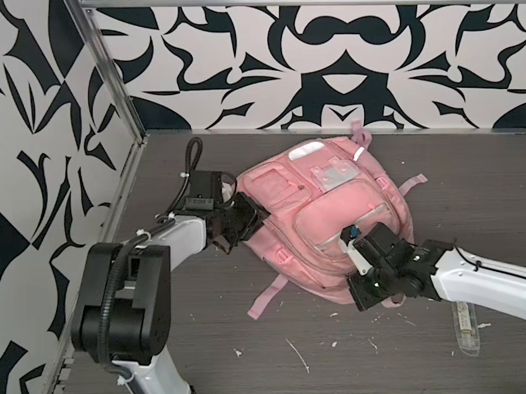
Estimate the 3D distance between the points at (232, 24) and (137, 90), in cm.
34.2
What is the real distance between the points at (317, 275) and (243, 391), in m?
0.257
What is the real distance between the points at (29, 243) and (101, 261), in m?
0.453
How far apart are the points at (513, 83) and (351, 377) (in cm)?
86.0
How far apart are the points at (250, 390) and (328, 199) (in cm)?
41.7
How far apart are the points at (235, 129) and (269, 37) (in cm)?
32.6
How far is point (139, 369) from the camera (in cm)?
52.0
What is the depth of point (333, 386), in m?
0.820
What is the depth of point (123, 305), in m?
0.496
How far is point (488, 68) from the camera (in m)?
1.138
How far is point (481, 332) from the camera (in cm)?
87.6
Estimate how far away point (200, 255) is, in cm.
69.7
